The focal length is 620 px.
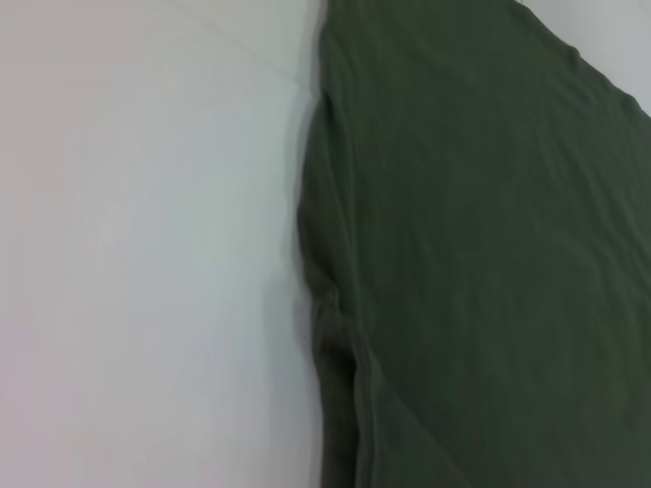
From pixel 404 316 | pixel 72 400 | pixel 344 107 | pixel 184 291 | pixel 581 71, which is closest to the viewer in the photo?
pixel 72 400

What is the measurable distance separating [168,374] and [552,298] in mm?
241

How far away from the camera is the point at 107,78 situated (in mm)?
242

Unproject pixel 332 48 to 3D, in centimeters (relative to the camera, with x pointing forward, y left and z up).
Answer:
(34.6, -0.7, 11.1)

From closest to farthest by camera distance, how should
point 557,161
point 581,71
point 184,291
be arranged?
point 184,291 < point 557,161 < point 581,71

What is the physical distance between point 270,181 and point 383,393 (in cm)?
10.1

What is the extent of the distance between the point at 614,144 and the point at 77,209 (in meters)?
0.476

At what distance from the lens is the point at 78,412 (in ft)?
0.576

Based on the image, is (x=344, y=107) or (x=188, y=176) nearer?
(x=188, y=176)

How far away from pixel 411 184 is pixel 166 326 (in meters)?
0.169

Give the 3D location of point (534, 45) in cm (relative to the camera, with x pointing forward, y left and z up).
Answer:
(54.4, -18.8, 17.7)

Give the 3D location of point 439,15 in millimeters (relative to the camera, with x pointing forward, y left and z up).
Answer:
(454, -88, 169)

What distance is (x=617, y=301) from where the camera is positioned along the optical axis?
0.399 metres

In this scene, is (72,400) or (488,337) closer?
(72,400)

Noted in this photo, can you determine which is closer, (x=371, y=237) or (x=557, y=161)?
(x=371, y=237)

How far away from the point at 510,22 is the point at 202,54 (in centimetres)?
35.0

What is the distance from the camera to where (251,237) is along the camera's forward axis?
0.245 m

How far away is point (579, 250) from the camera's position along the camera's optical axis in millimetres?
403

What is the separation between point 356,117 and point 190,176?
11.9 centimetres

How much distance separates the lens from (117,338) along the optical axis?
0.632 feet

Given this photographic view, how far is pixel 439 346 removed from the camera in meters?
0.278

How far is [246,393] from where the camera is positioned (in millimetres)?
210

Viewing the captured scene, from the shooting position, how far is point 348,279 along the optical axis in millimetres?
260
